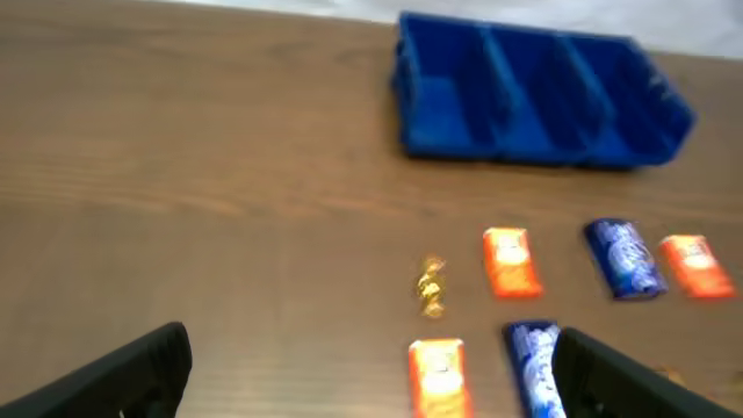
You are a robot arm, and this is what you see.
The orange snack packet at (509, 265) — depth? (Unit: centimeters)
33.7 cm
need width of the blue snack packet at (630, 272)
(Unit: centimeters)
4.5 cm
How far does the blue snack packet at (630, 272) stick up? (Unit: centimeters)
2.7 cm
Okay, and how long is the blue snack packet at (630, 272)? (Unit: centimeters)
7.6 cm
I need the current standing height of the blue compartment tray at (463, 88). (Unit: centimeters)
8.5 cm
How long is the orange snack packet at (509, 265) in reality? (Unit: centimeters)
6.7 cm
